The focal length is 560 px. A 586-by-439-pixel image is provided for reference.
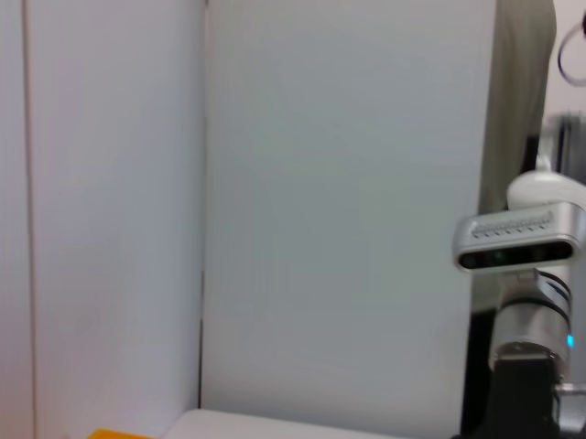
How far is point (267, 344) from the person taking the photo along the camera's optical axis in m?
0.866

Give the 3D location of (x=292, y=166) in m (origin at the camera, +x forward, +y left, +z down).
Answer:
(0.813, -0.008, -0.081)

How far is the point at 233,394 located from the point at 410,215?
0.398 metres

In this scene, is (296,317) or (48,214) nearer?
(48,214)

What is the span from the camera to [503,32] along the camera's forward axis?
73.7 cm

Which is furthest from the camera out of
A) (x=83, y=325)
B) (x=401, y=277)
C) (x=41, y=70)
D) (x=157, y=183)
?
(x=401, y=277)

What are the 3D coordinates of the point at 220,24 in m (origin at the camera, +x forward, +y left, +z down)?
(0.800, 0.096, -0.283)

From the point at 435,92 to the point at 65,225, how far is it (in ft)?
1.641

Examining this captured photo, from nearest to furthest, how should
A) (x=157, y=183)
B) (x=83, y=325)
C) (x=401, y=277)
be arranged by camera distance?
(x=83, y=325)
(x=157, y=183)
(x=401, y=277)

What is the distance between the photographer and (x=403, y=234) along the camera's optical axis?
0.793m

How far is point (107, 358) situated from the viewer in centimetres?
61.0

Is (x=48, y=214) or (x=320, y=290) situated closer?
(x=48, y=214)

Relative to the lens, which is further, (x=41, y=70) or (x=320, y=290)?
(x=320, y=290)

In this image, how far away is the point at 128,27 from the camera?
0.594 meters

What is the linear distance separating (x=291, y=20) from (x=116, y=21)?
0.934ft

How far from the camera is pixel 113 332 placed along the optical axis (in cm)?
61.7

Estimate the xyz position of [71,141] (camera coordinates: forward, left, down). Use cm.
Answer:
(50.5, 19.3, -7.3)

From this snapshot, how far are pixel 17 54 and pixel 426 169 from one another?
0.527m

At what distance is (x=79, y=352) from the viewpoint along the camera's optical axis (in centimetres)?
55.1

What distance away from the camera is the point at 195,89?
782mm

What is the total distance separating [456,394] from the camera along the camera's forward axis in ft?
2.662

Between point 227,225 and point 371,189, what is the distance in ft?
0.737

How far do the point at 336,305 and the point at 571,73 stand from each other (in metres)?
1.950
